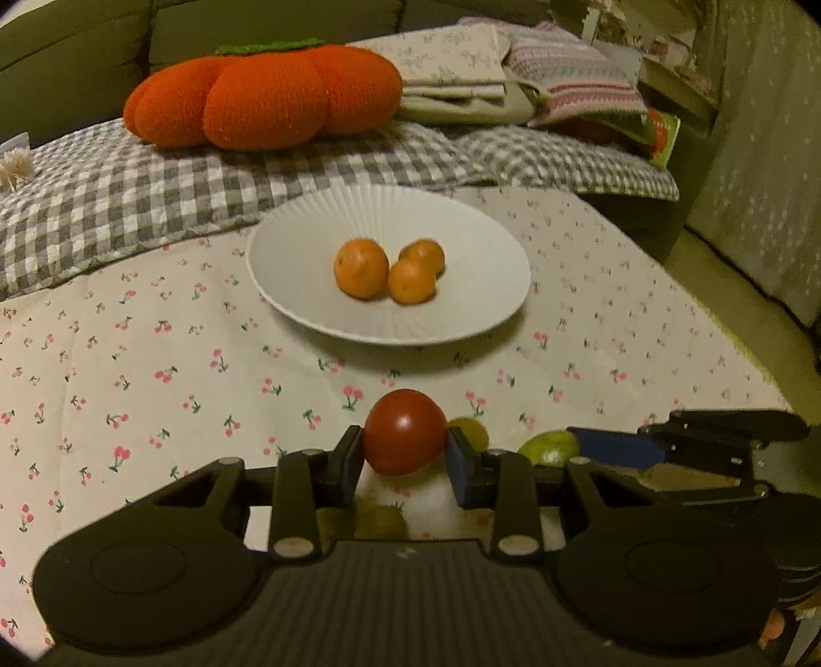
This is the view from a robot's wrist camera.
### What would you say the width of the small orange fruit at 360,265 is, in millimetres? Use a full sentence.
The width across the small orange fruit at 360,265 works out to 39 millimetres.

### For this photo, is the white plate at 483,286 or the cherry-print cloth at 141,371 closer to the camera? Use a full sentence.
Of the cherry-print cloth at 141,371 and the white plate at 483,286, the one nearer the lens is the cherry-print cloth.

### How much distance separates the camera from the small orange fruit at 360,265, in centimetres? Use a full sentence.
From the viewpoint of this photo, the small orange fruit at 360,265 is 26.0 centimetres away.

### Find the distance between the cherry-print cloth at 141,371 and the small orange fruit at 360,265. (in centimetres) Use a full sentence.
The cherry-print cloth at 141,371 and the small orange fruit at 360,265 sit about 17.2 centimetres from each other.

